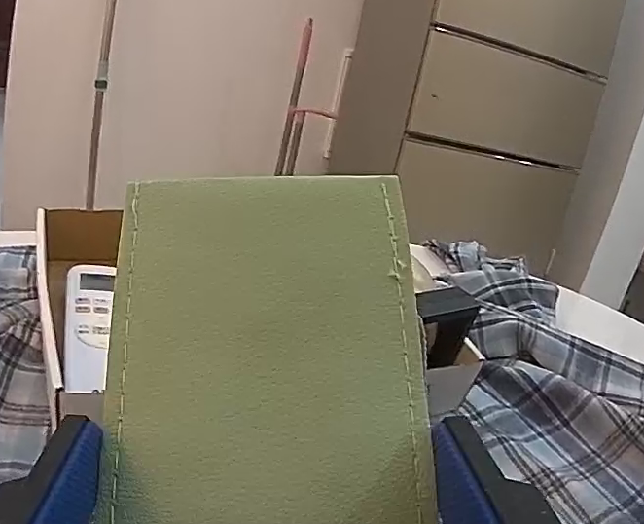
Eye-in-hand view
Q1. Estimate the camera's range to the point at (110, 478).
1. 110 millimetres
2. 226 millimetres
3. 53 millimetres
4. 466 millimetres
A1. 1.

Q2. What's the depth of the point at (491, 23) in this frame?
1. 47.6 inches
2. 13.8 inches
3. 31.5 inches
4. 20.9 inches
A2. 1.

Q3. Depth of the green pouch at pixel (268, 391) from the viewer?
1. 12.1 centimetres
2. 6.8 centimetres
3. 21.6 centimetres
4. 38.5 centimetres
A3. 1.

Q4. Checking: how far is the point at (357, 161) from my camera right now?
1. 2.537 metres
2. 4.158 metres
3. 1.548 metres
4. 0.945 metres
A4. 3.

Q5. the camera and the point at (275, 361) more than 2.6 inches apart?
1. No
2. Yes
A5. 2.

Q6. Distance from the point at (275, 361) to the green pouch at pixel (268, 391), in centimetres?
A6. 0.7 centimetres

